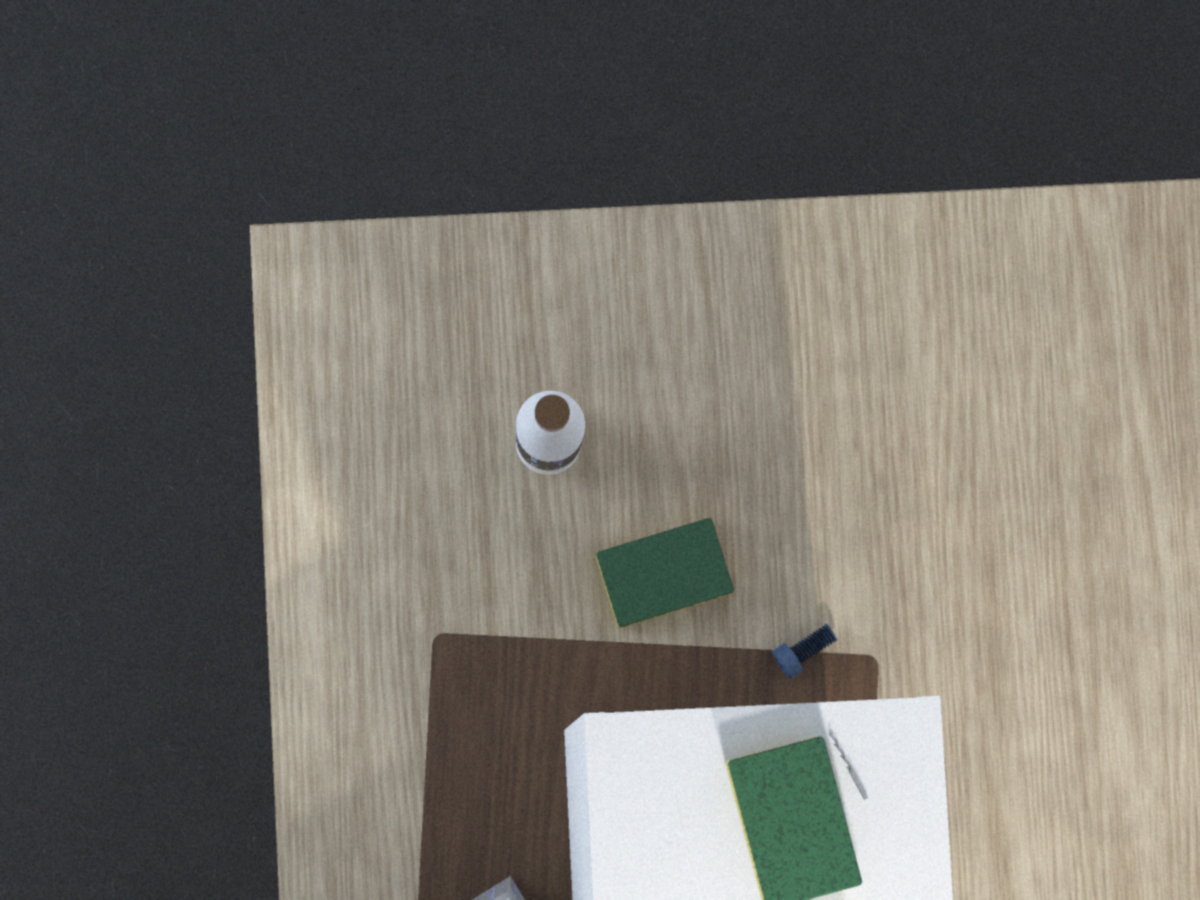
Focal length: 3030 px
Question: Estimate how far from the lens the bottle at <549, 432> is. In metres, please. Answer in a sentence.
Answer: It's roughly 2.57 m from the lens.

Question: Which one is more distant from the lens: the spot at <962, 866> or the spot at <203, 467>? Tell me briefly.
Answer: Looks like the spot at <203, 467>.

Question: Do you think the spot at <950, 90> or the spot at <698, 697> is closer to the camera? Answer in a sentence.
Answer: It looks like the spot at <698, 697> is nearer.

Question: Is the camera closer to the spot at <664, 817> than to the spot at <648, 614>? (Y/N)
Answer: Y

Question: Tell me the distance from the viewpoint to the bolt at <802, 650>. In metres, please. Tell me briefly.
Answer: About 2.74 m from the camera.

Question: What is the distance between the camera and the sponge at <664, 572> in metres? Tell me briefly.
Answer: Estimated at 2.74 m.

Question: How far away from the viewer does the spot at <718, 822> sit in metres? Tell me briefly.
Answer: Maybe 2.03 m.

